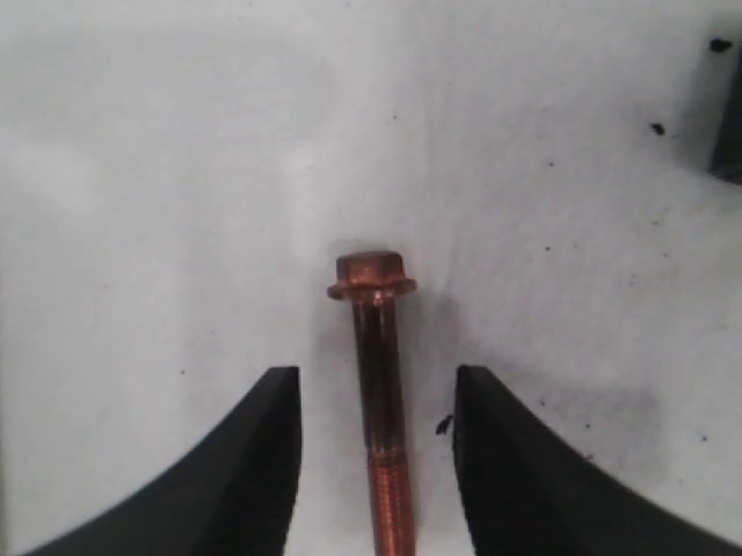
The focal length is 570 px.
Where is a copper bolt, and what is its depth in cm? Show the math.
Position in the image: (372, 278)
Edges: (372, 251), (372, 509)
Size in pixels = 509 - 251 = 258 px
True size: about 6.1 cm
Distance = focal length * true size / size in pixels = 570 * 6.1 / 258 = 13.5 cm
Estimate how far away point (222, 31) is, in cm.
14.5
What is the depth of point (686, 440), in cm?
12.9
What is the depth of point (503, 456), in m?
0.085
